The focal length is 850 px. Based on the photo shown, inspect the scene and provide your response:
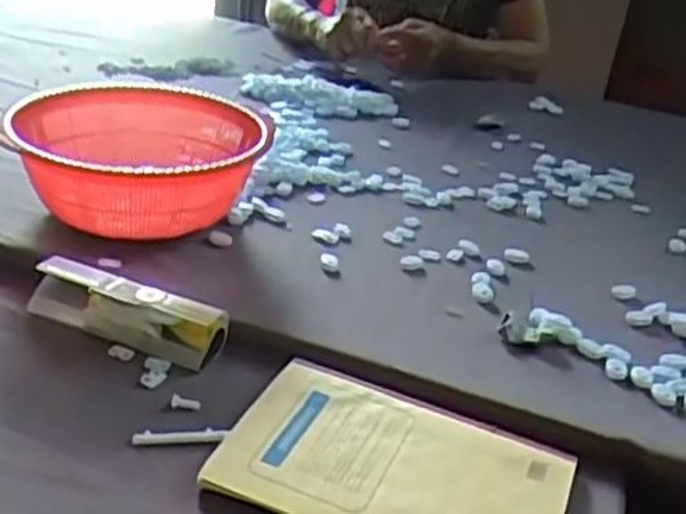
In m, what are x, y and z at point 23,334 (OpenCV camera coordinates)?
(-0.245, 0.059, 0.643)

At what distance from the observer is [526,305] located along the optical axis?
73.0 cm

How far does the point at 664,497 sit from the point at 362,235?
0.365 m

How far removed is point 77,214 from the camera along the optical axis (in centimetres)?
73.2

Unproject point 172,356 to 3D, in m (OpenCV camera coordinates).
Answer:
(-0.129, 0.076, 0.642)

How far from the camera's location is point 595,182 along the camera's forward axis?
3.458 feet

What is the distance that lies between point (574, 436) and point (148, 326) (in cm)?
31.9

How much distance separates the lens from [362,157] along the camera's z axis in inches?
40.11

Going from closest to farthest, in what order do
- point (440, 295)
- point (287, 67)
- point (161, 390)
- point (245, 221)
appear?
1. point (161, 390)
2. point (440, 295)
3. point (245, 221)
4. point (287, 67)

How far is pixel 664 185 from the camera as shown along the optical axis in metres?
1.131

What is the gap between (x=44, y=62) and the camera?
1.237 meters

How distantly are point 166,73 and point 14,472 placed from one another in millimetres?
860

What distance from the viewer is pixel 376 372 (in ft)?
2.079

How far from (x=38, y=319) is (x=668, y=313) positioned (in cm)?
53.4

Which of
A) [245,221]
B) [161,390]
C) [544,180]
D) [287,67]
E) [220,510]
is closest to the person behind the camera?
[220,510]

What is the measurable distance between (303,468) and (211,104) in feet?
1.494

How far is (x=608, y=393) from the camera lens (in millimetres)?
650

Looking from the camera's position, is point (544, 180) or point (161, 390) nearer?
point (161, 390)

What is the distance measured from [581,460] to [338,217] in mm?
364

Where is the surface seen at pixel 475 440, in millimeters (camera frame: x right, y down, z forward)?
(90, 125, 585)

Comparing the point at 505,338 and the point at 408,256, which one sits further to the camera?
the point at 408,256

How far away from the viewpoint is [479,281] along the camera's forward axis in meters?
0.769

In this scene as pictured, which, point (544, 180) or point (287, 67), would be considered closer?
point (544, 180)
